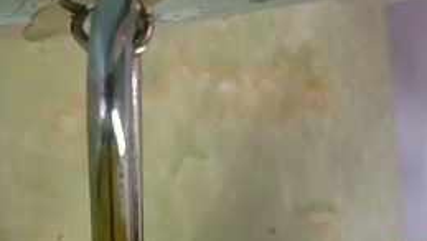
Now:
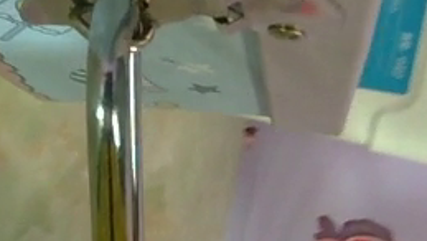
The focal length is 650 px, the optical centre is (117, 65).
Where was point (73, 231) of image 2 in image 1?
[228, 146]
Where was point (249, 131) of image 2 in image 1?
out of view
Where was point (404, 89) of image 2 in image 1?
out of view
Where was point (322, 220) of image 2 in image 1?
out of view
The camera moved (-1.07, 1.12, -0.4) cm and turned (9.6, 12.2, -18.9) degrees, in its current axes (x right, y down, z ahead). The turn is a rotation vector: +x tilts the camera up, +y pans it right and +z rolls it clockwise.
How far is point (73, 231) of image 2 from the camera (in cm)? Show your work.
Match in image 1: (228, 146)
Lens distortion: small
Without the rotation = (228, 146) rotated by (-9.6, -12.2, 18.9) degrees = (41, 267)
Parallax in y = 267 − 231 = 36 px
Pixels from centre = 267 − 65 = 202 px
Depth = (focal length × move down − pixels from centre × move ahead) / parallax = (650 × 1.12 − 202 × (-0.4)) / 36 = (728 − (-80.8)) / 36 = 808.8 / 36 = 22.5 cm
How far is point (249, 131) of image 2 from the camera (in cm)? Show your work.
Match in image 1: out of view, so can't triangulate
Estimated depth ≈ 72.9 cm
